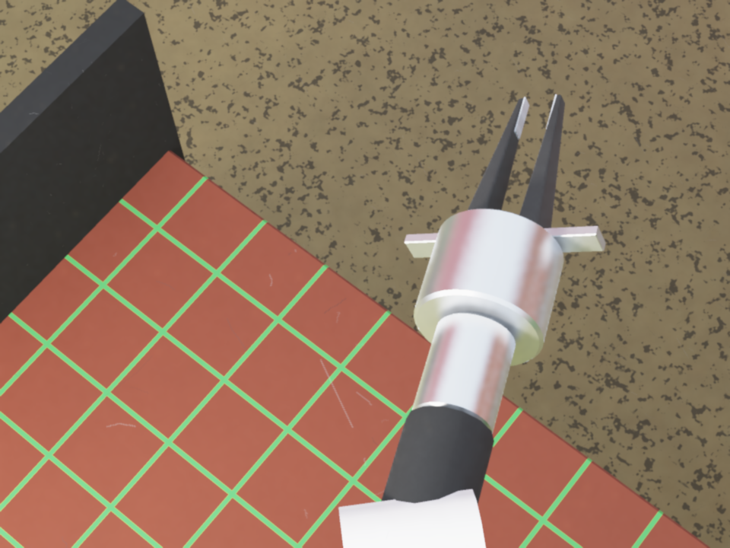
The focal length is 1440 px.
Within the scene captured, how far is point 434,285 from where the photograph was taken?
0.722 metres

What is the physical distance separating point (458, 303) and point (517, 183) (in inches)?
44.51

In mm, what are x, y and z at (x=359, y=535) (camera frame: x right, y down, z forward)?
(-3, 117, 642)

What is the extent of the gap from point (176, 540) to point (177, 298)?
0.556 feet

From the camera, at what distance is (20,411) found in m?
0.963

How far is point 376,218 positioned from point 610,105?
346 mm

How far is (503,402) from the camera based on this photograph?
0.959 metres

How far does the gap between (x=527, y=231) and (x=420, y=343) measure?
261 millimetres

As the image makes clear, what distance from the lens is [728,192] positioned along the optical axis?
181.8 centimetres

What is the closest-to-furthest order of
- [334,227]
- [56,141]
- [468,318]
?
[468,318]
[56,141]
[334,227]

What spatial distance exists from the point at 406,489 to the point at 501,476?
0.285 m

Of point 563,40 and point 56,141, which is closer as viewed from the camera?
point 56,141

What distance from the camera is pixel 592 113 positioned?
186.9cm

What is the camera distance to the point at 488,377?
0.700 m

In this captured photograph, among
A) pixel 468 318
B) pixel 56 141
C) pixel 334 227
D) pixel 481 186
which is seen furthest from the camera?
pixel 334 227

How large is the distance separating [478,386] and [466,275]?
0.057 m

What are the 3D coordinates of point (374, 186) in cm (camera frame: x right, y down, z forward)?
(1.2, -11.1, 183.2)

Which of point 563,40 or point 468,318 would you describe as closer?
point 468,318

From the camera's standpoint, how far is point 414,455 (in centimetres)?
67.4

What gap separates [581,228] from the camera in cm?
73.7

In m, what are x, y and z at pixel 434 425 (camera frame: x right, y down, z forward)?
(0.033, 0.071, 0.680)

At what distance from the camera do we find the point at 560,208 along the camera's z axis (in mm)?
1814
